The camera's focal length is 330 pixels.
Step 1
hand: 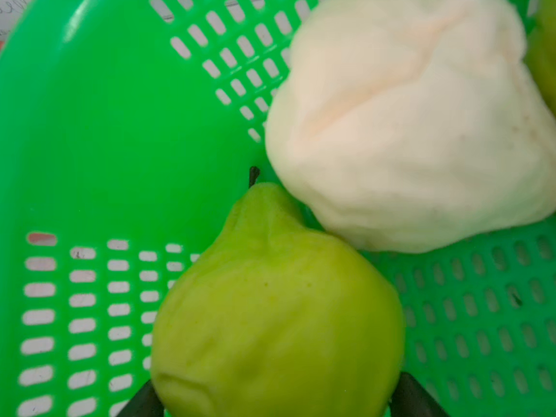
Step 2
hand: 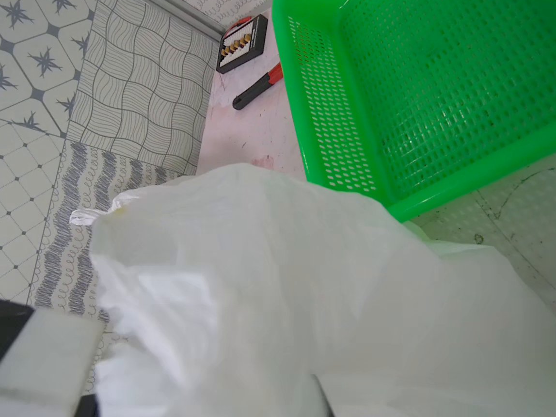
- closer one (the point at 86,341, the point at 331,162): point at 86,341
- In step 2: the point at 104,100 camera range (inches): 25.9
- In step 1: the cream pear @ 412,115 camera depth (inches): 2.8
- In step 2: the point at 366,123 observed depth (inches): 15.8
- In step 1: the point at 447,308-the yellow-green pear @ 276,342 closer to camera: yellow-green pear @ 276,342
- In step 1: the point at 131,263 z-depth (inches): 4.8
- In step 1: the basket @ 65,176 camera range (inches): 4.1
